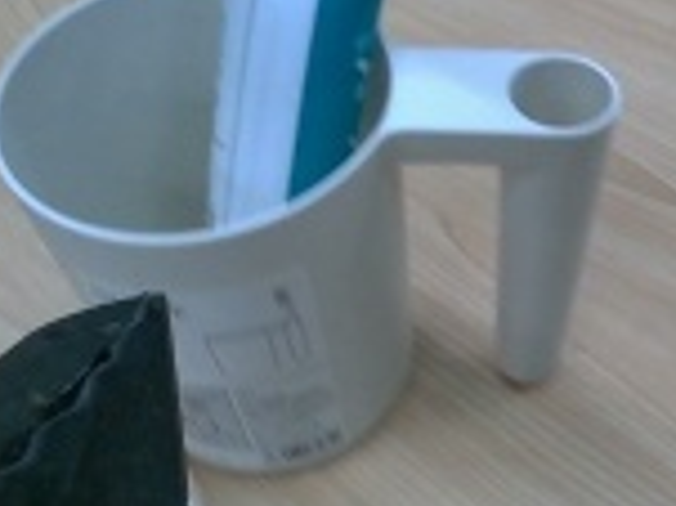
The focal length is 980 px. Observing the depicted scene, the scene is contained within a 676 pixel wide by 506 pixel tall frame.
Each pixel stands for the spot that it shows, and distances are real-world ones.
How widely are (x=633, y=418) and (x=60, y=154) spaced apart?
148mm

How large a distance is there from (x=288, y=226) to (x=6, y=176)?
2.02 inches

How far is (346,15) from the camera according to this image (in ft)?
0.61

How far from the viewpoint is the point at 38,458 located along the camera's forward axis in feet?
0.23

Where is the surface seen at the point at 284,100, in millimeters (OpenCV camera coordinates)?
(-9, -30, 195)

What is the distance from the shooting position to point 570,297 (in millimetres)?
221

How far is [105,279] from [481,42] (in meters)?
0.20

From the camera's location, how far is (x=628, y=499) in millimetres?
228

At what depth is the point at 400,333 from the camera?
23.2 cm

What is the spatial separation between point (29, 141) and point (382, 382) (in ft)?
0.30

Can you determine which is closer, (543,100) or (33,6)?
(543,100)

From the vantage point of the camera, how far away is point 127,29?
8.51 inches

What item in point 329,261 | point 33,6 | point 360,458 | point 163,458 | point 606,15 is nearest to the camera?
point 163,458

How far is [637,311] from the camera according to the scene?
26.2 cm

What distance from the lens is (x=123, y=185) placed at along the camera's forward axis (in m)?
0.23

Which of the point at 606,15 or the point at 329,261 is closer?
the point at 329,261

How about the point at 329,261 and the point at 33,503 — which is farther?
the point at 329,261

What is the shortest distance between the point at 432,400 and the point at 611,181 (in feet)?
0.31

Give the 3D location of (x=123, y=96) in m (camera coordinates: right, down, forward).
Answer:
(-0.045, -0.034, 0.224)

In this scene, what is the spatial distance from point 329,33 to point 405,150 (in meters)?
0.03

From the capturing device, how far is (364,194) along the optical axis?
0.18 metres

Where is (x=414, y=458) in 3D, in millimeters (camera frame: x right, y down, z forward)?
(20, 51, 243)

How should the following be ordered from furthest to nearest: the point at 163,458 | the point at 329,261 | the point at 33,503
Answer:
the point at 329,261 > the point at 163,458 > the point at 33,503
